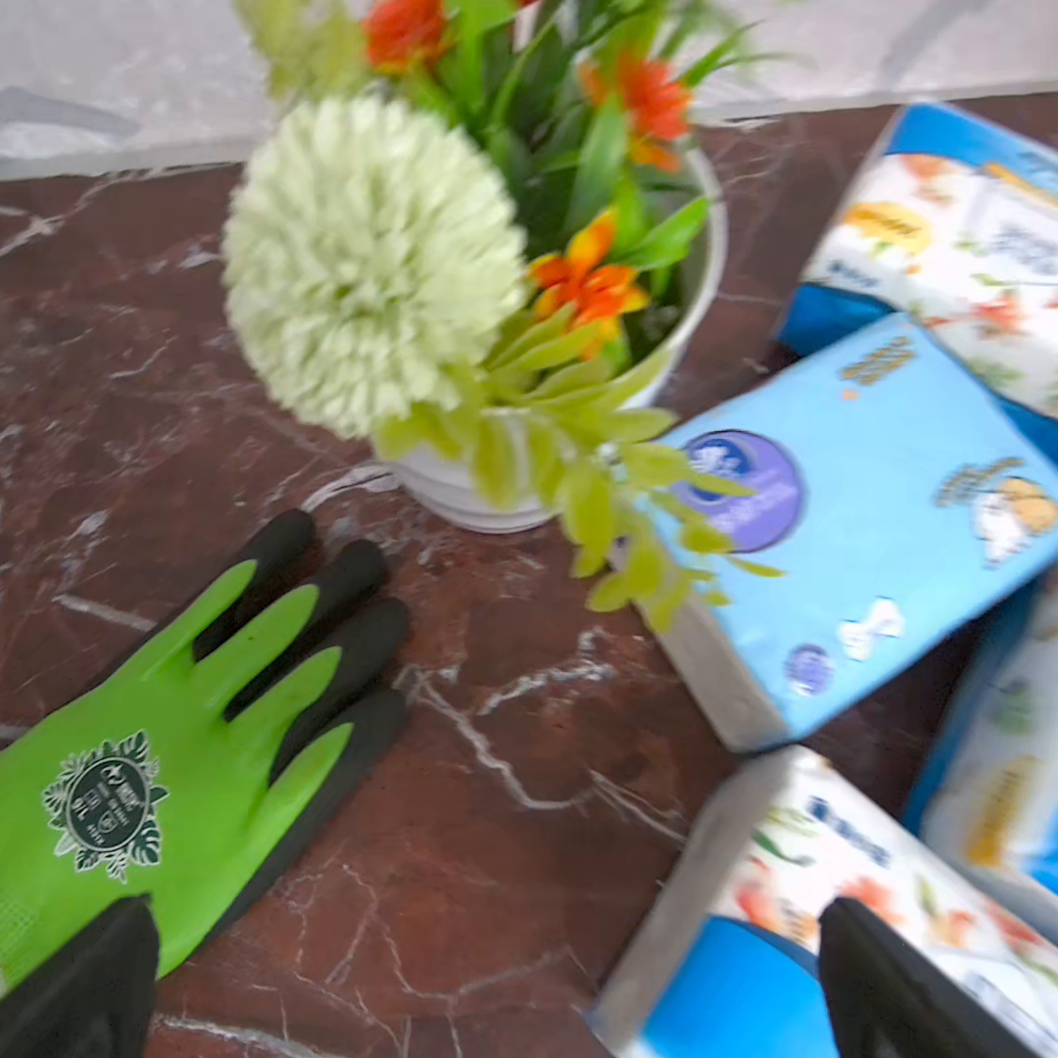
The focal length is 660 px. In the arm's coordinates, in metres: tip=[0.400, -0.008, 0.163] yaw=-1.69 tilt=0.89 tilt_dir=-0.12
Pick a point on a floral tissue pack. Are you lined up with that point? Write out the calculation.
Floral tissue pack: at (1057, 275)
Going straight down, the gripper lands at: (493, 899)
Offset right in the picture ≈ 0.208 m
Offset up in the picture ≈ 0.195 m
Picture right, in the arm's axes = (cos(yaw), sin(yaw)) = (cos(-1.69), sin(-1.69)) = (-0.119, -0.993)
Picture up, in the arm's axes = (-sin(yaw), cos(yaw)) = (0.993, -0.119)
Move = offset right · picture right + offset up · picture up = 0.208 · (-0.119, -0.993) + 0.195 · (0.993, -0.119) = (0.169, -0.230) m
Goal = tip + move = (0.400, -0.008) + (0.169, -0.230) = (0.569, -0.238) m
Distance to move = √(0.169² + (-0.230)²) = 0.285 m
Lined up (within 0.02 m)? 0.285 ≥ 0.02, so no
